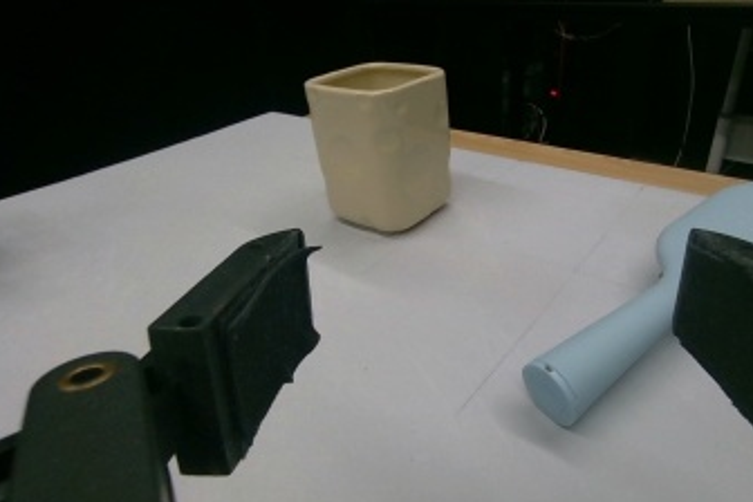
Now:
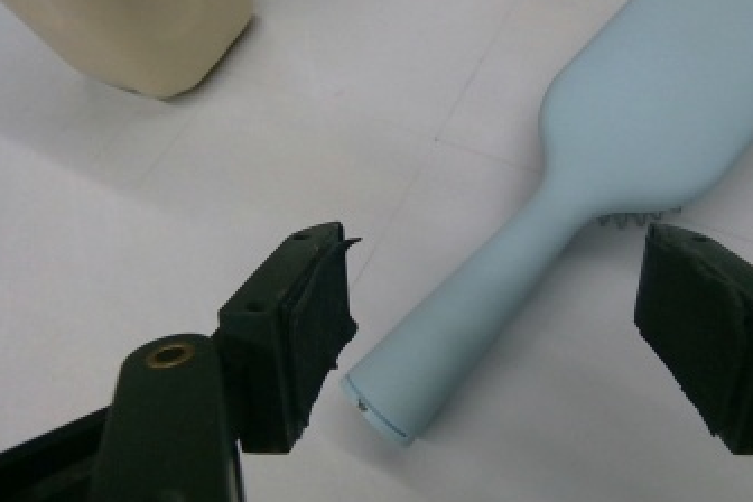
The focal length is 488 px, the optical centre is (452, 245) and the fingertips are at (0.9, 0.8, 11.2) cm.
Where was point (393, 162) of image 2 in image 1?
[544, 280]
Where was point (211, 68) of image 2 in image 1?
[419, 221]
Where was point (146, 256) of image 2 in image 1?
[366, 310]
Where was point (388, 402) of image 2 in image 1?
[567, 369]
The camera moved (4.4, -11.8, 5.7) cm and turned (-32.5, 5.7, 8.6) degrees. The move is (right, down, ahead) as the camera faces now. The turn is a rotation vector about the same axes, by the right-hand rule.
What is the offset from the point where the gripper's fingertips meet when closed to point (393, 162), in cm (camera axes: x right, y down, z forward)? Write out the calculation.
Same point in image 1: (544, 280)
Lens distortion: small
Corrected for the turn = (544, 280) rotated by (32.5, -5.7, -8.6) degrees = (484, -29)
Shift in y = -29 − 162 = -191 px
Pixels from centre = -29 − 245 = -274 px
Depth = (focal length × move down − pixels from centre × move ahead) ÷ shift = (488 × (-11.8) − (-274) × 5.7) ÷ (-191) = (-5758.4 − (-1561.8)) ÷ (-191) = -4196.6 ÷ (-191) = 22.0 cm
Right of the camera = (x − centre x) × depth ÷ focal length = (393 − 452) × 22.0 ÷ 488 = -2.7 cm
Down from the camera = (y − centre y) × depth ÷ focal length = (162 − 245) × 22.0 ÷ 488 = -3.7 cm
From the fingertips = (right, down, depth) − fingertips = (-2.7, -3.7, 22.0) − (0.9, 0.8, 11.2) = (-3.6, -4.5, 10.8) cm
Between the fingers? no
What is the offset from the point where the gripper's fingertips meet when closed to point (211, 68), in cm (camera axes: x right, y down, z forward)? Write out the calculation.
Same point in image 1: (419, 221)
Lens distortion: small
Corrected for the turn = (419, 221) rotated by (32.5, -5.7, -8.6) degrees = (327, -91)
Shift in y = -91 − 68 = -159 px
Pixels from centre = -91 − 245 = -336 px
Depth = (focal length × move down − pixels from centre × move ahead) ÷ shift = (488 × (-11.8) − (-336) × 5.7) ÷ (-159) = (-5758.4 − (-1915.2)) ÷ (-159) = -3843.2 ÷ (-159) = 24.2 cm
Right of the camera ≈ -12.1 cm
Down from the camera ≈ -8.9 cm
From the fingertips = (right, down, depth) − fingertips = (-12.1, -8.9, 24.2) − (0.9, 0.8, 11.2) = (-13.0, -9.7, 13.0) cm
Between the fingers? no
